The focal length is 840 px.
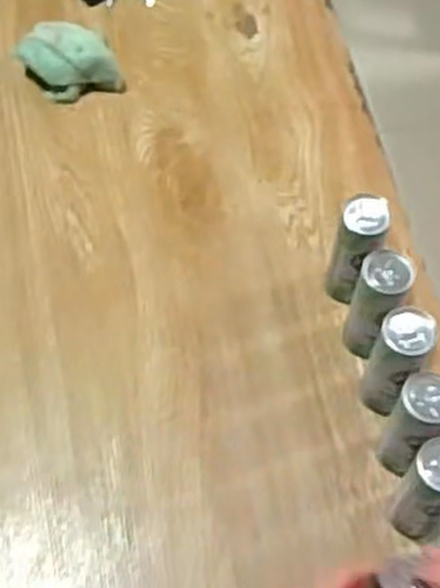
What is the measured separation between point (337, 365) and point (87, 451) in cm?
28.7

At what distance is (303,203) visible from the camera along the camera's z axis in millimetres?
1030

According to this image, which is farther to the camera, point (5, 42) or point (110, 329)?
point (5, 42)

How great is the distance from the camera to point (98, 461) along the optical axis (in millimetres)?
848

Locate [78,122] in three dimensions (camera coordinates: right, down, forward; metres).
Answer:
(-0.180, -0.214, 1.082)

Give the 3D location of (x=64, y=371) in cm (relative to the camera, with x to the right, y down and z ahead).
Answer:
(-17.0, 8.5, 90.3)

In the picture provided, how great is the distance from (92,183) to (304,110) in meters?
0.29

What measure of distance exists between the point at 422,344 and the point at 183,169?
40.5 cm

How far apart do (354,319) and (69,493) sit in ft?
1.13

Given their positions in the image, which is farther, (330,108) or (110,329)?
(330,108)

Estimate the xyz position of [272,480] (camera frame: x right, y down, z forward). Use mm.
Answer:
(54, 191, 845)

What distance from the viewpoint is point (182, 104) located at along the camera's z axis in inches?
43.50

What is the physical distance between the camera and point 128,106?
3.611 ft

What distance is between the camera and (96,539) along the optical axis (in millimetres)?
804

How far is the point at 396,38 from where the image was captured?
2479 mm

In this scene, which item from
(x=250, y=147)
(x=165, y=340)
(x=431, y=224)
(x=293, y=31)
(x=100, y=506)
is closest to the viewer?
(x=100, y=506)

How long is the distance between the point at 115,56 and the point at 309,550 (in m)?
0.69

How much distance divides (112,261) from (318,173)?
0.913 feet

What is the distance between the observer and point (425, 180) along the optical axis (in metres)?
2.23

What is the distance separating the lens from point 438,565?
0.47 m

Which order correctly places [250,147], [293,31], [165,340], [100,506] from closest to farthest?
1. [100,506]
2. [165,340]
3. [250,147]
4. [293,31]

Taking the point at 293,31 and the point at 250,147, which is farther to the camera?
the point at 293,31

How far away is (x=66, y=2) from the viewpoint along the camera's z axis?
119.6 centimetres
